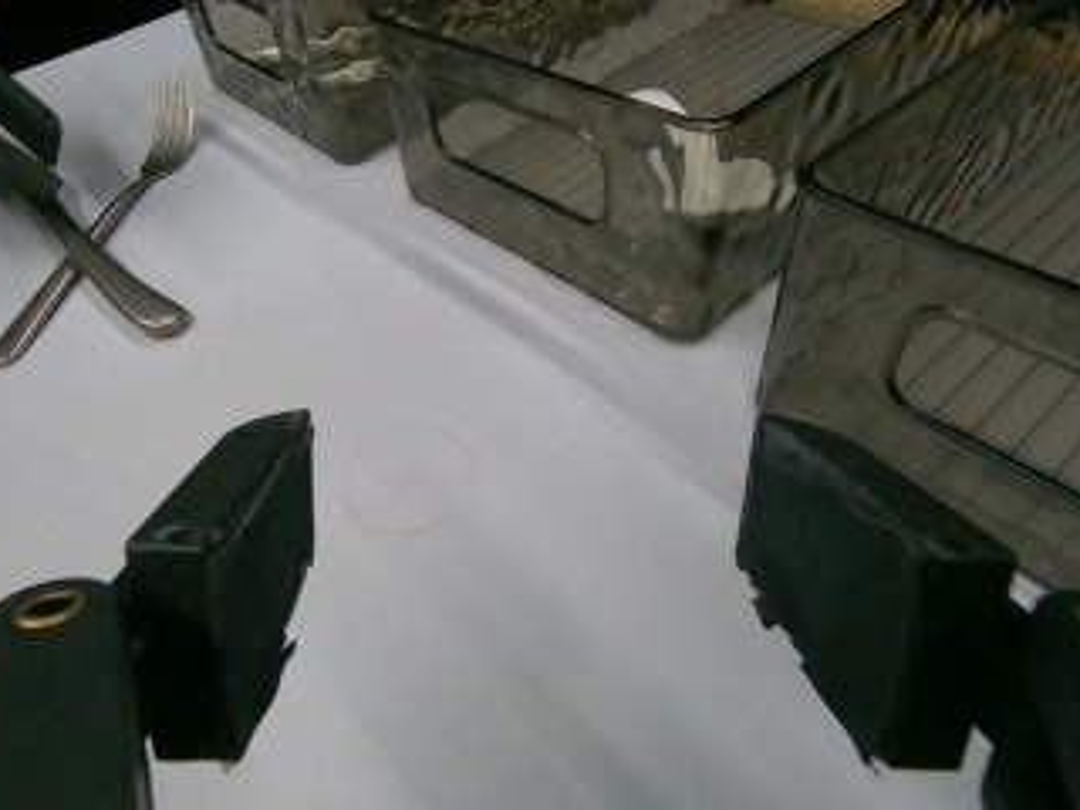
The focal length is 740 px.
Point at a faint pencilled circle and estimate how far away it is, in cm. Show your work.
Position in the image: (410, 480)
Edges: (345, 482), (474, 482)
Span in the image = 474 − 345 = 129 px
Real span ≈ 3.9 cm
Distance = focal length × real span / span in the image = 740 × 3.9 / 129 = 22.4 cm
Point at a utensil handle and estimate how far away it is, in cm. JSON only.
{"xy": [32, 322], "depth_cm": 29.5}
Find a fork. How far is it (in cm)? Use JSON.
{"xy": [173, 126], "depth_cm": 39.2}
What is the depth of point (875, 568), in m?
0.07
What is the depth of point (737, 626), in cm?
17.3
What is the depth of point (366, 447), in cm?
22.8
